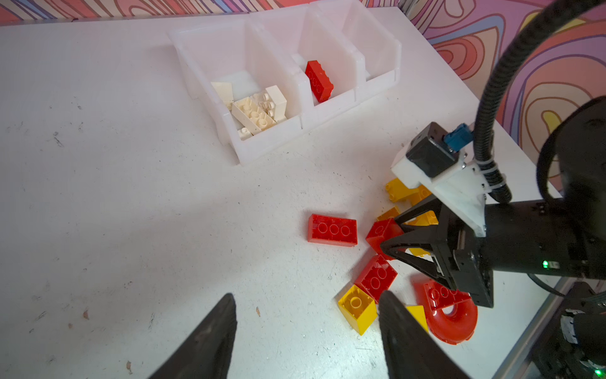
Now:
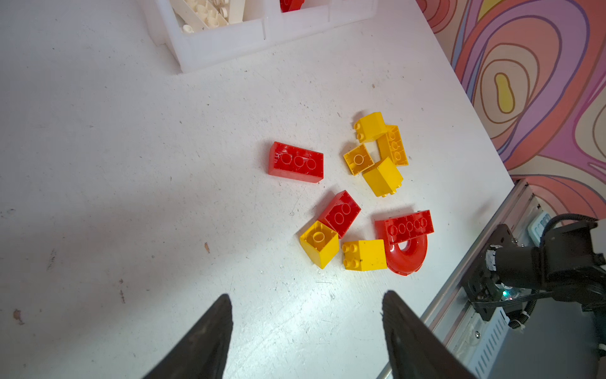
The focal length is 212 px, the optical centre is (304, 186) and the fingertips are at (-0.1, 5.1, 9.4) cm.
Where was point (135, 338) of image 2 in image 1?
out of view
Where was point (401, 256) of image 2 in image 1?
[447, 322]
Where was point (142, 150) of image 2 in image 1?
[211, 229]
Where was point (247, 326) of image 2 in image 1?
out of view
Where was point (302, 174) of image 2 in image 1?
[337, 241]
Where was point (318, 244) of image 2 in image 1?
[356, 311]
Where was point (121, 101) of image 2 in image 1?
[199, 192]
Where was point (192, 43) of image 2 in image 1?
[248, 145]
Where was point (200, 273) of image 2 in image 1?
[252, 335]
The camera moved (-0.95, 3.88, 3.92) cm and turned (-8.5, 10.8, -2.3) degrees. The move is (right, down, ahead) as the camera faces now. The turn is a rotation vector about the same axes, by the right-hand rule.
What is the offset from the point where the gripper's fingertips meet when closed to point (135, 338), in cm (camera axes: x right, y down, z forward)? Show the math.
In image 1: out of view, so can't triangulate
Depth: about 16.9 cm
Right of the camera: about -13.5 cm
Down from the camera: about 11.3 cm
Offset = (right, down, depth) - fingertips = (-13.5, 11.3, 16.9) - (-0.1, 5.1, 9.4) = (-13.4, 6.2, 7.5) cm
Is that point where the fingertips would close? no
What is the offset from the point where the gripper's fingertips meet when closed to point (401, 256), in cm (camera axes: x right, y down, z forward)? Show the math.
In image 1: (447, 322)
Lens distortion: small, but non-square pixels can throw off triangulation
Depth: about 29.3 cm
Right of the camera: about 13.3 cm
Down from the camera: about 9.0 cm
Offset = (right, down, depth) - fingertips = (13.3, 9.0, 29.3) - (-0.1, 5.1, 9.4) = (13.4, 3.9, 19.9) cm
Is that point where the fingertips would close? no
